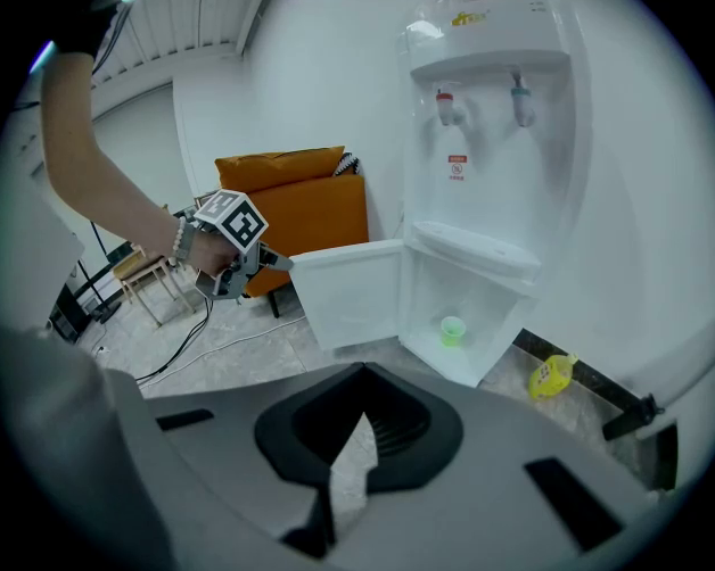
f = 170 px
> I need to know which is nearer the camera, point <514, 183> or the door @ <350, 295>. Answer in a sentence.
Depth-wise, of point <514, 183> and the door @ <350, 295>, the nearer is point <514, 183>.
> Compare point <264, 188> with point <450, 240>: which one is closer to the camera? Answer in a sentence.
Measured from the camera, the closer of point <264, 188> and point <450, 240> is point <450, 240>.
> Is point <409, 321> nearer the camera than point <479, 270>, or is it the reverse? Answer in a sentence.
Point <409, 321> and point <479, 270> differ in depth, and the closer of them is point <479, 270>.
